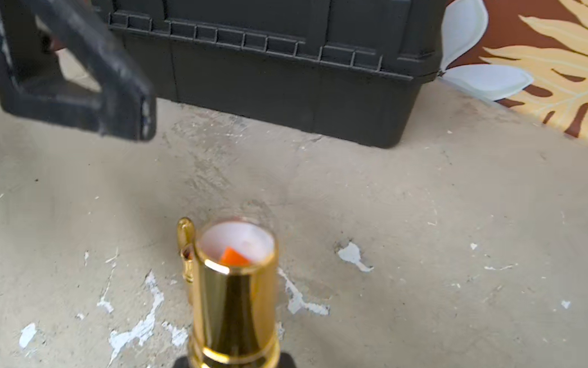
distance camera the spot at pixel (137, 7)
Estimated at 40.9 cm.
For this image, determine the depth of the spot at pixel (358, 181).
42.5 cm from the camera.
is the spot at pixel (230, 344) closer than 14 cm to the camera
yes
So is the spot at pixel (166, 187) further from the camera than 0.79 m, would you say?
no
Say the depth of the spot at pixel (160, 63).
It's 45.3 cm away.
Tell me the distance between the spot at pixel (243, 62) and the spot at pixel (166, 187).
I get 15.8 cm.
